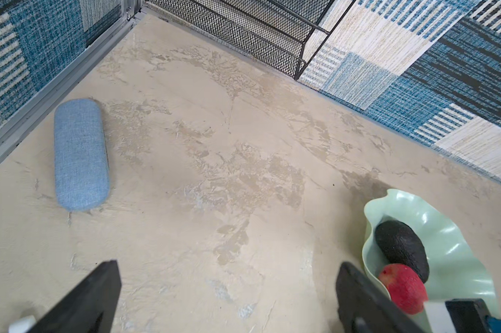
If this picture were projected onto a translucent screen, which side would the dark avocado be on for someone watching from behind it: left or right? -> left
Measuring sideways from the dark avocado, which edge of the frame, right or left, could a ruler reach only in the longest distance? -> left
